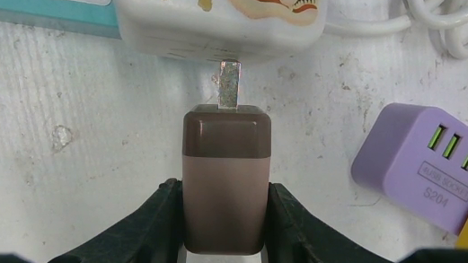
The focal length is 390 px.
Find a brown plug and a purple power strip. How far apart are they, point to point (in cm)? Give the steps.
Brown plug: pixel (227, 128), depth ≈ 11.3 cm
Purple power strip: pixel (426, 160), depth ≈ 18.2 cm
Gap across the image ≈ 9.3 cm
Depth gap = 18.2 - 11.3 = 6.9 cm
Straight-line distance = √(gap across the image² + depth gap²) = √(9.3² + 6.9²) = 11.6 cm
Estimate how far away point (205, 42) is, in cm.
10.8
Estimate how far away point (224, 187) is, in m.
0.116
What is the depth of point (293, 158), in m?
0.202
